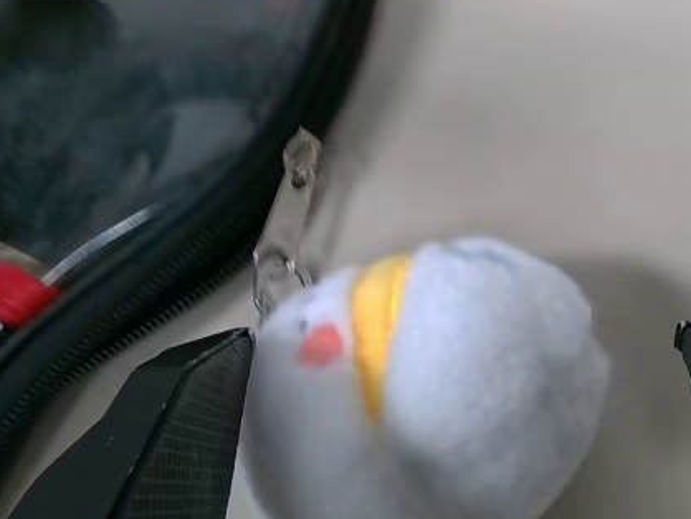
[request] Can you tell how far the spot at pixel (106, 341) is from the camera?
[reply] I'd estimate 132mm.
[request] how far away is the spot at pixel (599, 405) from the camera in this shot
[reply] 92mm or so.
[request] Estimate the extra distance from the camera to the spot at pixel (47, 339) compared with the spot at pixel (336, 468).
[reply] 40mm, approximately.
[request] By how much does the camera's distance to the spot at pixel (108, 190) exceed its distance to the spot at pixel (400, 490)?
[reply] I'd say 53mm.
